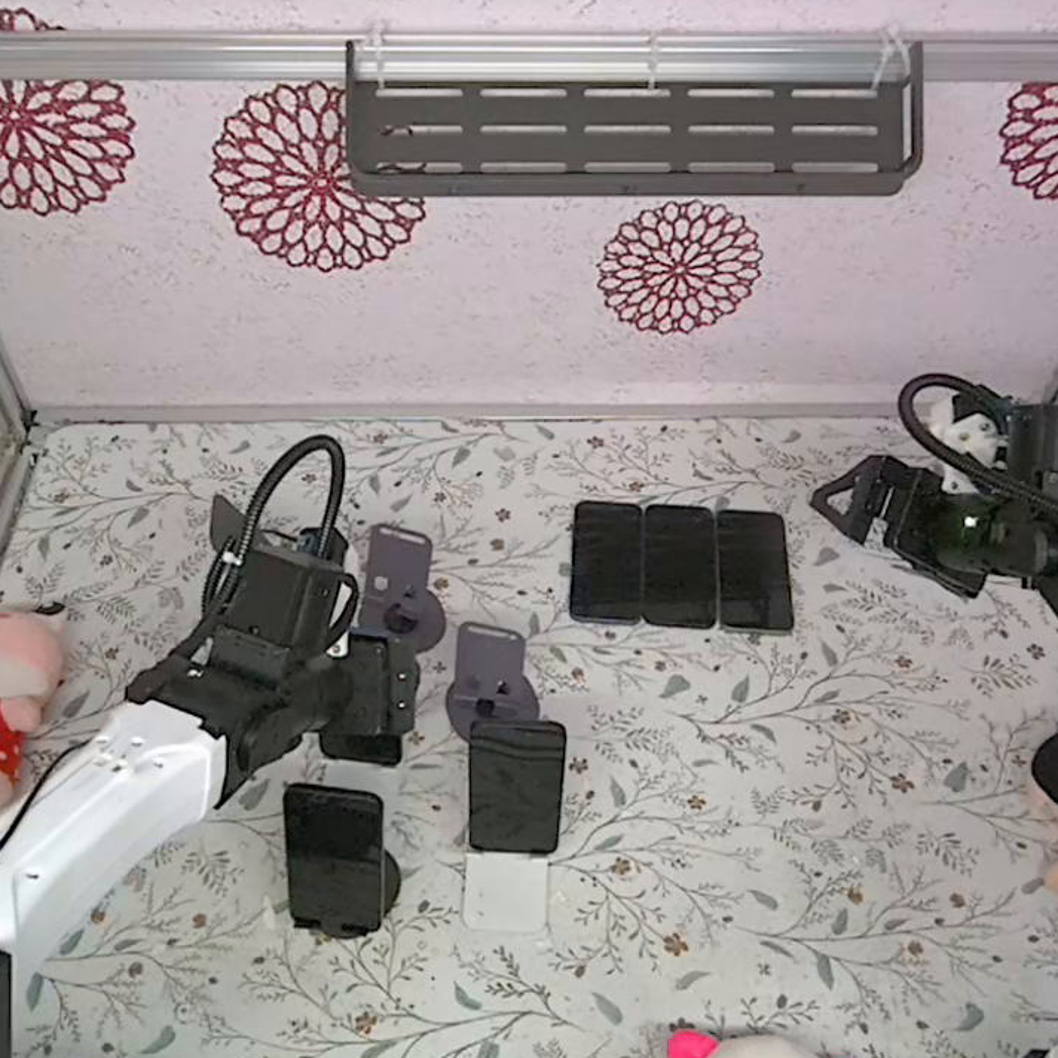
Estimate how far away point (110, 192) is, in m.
1.067
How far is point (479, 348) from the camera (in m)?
1.228
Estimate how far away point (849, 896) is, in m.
0.893
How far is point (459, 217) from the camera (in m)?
1.100
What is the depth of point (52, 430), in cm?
123.6
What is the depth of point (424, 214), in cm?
109.9
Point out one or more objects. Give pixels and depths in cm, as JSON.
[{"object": "black phone", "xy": [609, 543], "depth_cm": 113.0}, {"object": "white phone stand", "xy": [502, 893], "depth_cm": 89.2}, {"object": "silver phone stand", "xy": [384, 780], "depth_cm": 94.7}, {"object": "black round phone stand", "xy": [390, 881], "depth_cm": 90.1}, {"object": "black phone", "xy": [338, 872], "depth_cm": 97.3}]
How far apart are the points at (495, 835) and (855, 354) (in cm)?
67.8
